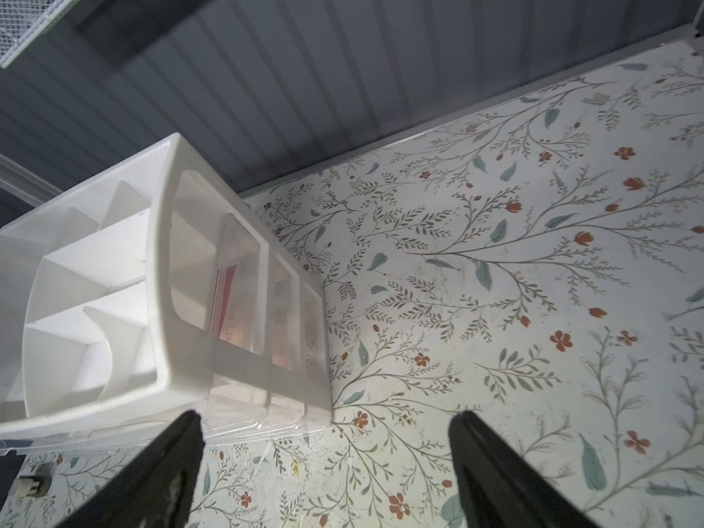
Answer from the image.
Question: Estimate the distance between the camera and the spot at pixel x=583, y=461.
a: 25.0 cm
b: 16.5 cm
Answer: a

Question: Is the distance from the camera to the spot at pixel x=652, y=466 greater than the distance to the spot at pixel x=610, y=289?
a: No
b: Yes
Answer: a

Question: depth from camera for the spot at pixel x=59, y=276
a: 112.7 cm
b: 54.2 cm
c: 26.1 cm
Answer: c

